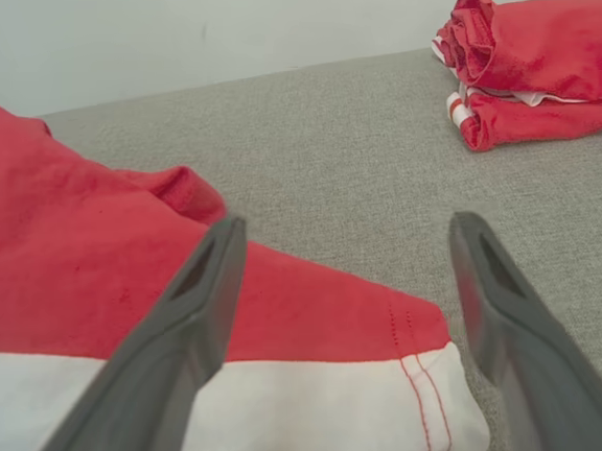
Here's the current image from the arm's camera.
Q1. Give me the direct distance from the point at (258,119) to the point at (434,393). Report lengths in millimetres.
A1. 240

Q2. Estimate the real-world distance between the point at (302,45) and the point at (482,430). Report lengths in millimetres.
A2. 513

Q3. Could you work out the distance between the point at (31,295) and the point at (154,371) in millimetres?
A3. 112

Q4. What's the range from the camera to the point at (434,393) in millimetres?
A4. 148

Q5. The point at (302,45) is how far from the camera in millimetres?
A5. 579

